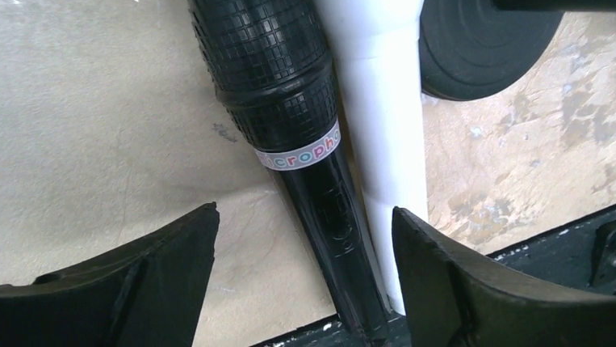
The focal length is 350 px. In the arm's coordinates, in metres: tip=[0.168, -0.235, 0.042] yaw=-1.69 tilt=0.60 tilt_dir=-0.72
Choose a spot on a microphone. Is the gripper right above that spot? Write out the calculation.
Microphone: at (255, 23)
Spot straight below the gripper: (305, 212)
Error right in the image: about -0.020 m
Error up in the image: about 0.075 m
Image right, in the arm's axes = (cos(yaw), sin(yaw)) = (cos(-1.69), sin(-1.69)) = (-0.119, -0.993)
Image up, in the arm's axes = (-sin(yaw), cos(yaw)) = (0.993, -0.119)
Move = error right * image right + error up * image up = -0.020 * (-0.119, -0.993) + 0.075 * (0.993, -0.119) = (0.077, 0.011) m
New position = tip + move = (0.168, -0.235) + (0.077, 0.011) = (0.245, -0.224) m
Length of the move = sqrt(0.077^2 + 0.011^2) = 0.078 m
Lined up (within 0.02 m)? 0.078 >= 0.02, so no
